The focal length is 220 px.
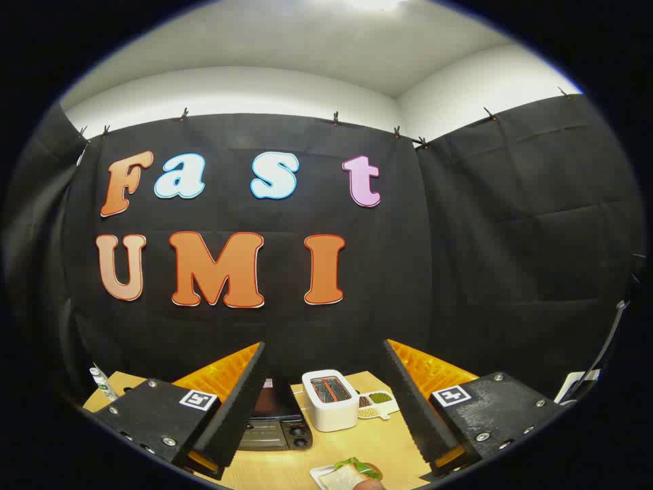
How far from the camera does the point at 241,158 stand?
0.796 m

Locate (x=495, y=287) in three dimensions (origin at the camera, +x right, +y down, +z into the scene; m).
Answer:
(0.664, 0.181, 0.674)

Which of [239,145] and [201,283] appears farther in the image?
[239,145]

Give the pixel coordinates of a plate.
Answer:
(318, 472)

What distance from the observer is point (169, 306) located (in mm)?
630

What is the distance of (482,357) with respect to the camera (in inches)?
24.79

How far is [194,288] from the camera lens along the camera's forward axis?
668 mm

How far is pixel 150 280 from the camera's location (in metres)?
0.619

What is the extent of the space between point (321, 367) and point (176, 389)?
2.810ft

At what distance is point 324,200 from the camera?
871 millimetres

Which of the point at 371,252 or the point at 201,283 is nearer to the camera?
the point at 201,283

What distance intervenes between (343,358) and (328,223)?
2.076 ft

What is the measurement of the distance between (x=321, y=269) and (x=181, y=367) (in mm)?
732

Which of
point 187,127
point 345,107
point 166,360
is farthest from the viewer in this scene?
point 345,107

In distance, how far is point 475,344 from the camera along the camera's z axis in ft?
2.253

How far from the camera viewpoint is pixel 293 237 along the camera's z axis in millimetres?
807

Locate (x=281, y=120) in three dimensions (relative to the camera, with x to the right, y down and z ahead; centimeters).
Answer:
(-20.6, -67.1, 87.8)

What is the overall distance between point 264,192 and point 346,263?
44.0 cm
